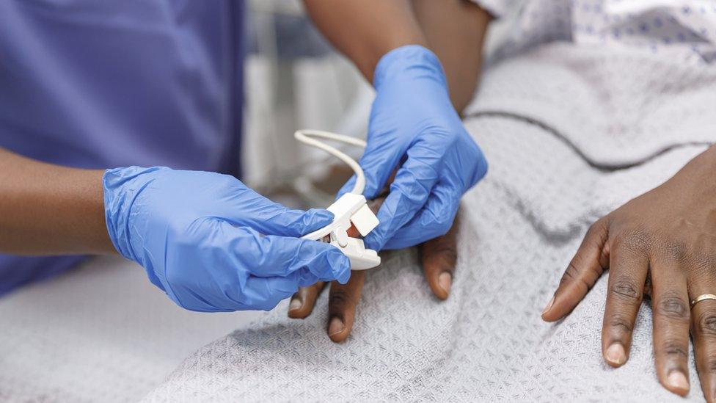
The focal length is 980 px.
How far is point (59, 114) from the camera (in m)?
0.87
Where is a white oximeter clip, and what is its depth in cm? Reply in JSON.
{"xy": [341, 226], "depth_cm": 68.8}
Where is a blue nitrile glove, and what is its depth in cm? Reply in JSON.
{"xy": [216, 239], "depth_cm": 64.4}
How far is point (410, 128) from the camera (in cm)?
78.0
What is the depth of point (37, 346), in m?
0.82
